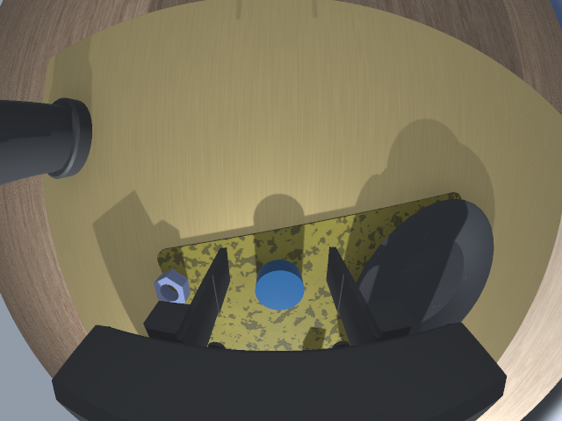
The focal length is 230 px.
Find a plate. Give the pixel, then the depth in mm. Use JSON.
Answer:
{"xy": [433, 264], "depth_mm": 209}

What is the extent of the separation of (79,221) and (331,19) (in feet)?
1.132

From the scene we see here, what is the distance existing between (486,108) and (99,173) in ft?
1.465

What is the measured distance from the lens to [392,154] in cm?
18.6

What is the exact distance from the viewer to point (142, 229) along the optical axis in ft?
0.646

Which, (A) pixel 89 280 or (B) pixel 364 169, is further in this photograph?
(A) pixel 89 280

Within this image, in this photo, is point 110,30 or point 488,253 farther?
point 488,253

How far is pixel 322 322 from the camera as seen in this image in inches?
8.88

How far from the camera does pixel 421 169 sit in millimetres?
190

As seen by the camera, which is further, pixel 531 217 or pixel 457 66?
pixel 531 217

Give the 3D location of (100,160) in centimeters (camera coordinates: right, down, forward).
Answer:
(-18.7, -5.2, 17.8)

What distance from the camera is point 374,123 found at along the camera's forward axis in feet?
0.587

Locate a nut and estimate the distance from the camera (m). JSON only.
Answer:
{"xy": [175, 281], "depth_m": 0.191}

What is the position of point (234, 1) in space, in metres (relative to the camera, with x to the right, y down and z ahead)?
(-0.044, -0.198, 0.145)

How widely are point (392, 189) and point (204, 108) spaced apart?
7.24 inches

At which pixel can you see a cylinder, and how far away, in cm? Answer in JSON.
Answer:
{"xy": [279, 285], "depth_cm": 18.8}

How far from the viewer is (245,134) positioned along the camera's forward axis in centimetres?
17.9

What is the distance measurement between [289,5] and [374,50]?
0.295 feet

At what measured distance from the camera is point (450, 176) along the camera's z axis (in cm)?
19.2

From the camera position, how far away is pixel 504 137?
180 mm
